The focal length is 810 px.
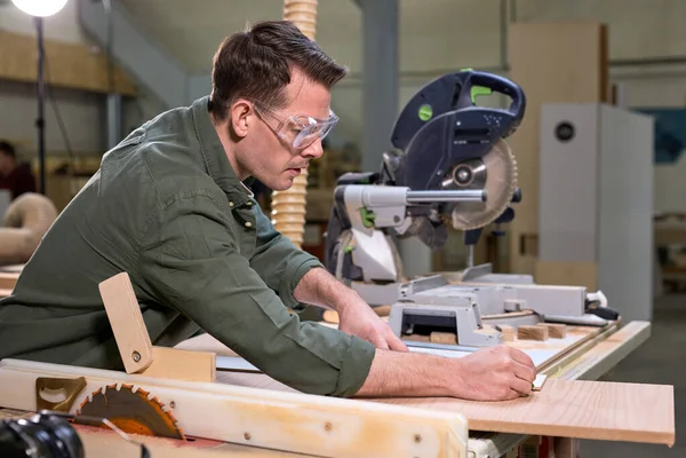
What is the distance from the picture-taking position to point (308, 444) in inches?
45.3

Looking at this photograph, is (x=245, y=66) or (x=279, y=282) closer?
(x=245, y=66)

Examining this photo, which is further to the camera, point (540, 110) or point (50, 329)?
point (540, 110)

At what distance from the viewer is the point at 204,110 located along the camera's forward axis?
151 cm

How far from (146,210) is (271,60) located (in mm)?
349

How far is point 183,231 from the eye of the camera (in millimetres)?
1320

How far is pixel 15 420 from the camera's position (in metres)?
1.01

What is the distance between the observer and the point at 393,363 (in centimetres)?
135

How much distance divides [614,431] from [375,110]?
5.20 m

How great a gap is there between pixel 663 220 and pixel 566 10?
9.34 feet

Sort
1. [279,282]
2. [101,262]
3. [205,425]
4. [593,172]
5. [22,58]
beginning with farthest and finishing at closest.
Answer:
[22,58]
[593,172]
[279,282]
[101,262]
[205,425]

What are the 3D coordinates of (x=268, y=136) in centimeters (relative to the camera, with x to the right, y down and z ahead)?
(-14, -17, 148)

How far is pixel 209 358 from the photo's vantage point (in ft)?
4.25

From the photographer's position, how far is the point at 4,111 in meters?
8.71

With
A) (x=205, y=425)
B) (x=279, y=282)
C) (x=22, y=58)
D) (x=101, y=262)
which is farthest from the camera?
(x=22, y=58)

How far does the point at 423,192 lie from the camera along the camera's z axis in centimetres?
219

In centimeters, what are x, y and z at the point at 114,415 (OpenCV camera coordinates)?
(-36, 29, 127)

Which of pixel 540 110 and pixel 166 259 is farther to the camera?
pixel 540 110

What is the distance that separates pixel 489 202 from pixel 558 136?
130 inches

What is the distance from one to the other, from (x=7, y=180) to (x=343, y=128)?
400cm

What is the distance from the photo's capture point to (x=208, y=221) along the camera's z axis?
1.35 meters

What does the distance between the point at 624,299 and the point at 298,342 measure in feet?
16.7

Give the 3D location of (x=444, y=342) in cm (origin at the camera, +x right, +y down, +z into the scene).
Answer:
(24, 27, 191)
